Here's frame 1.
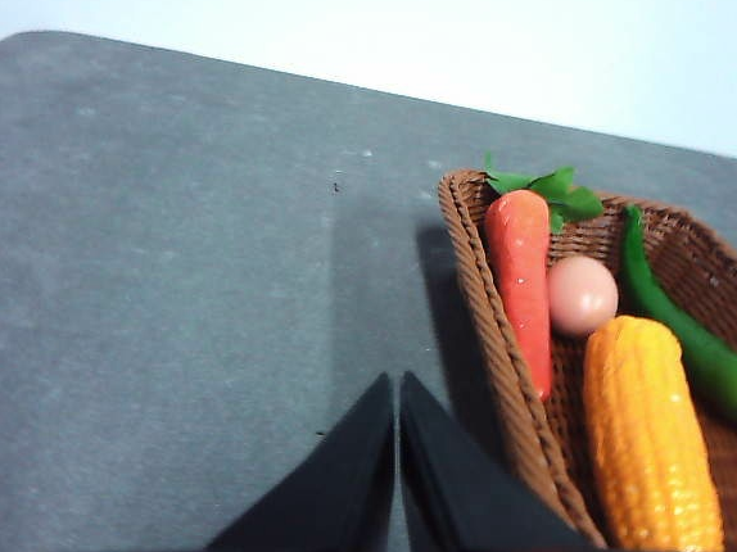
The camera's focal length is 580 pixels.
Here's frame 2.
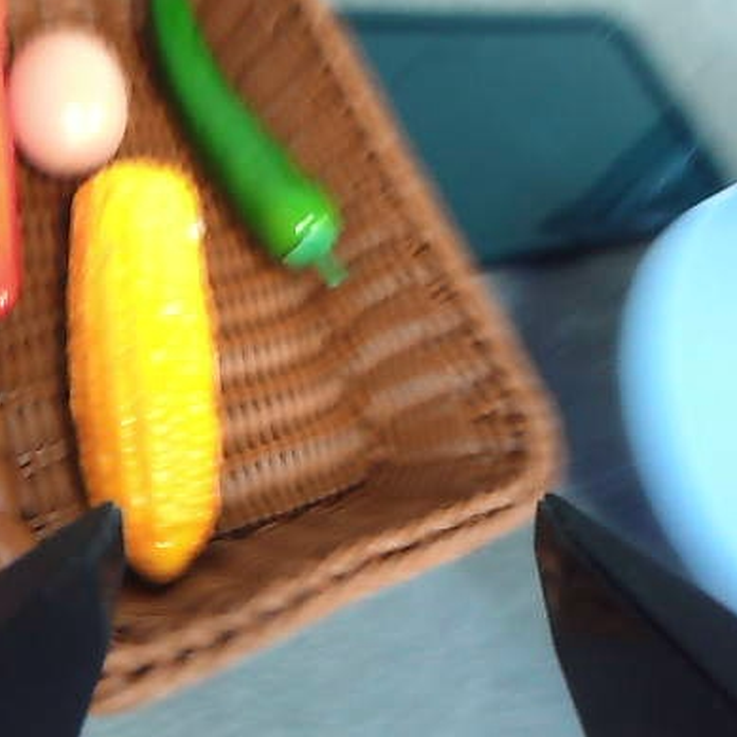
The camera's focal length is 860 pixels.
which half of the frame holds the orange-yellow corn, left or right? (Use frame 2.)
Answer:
left
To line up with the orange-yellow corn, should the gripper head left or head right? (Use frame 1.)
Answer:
right
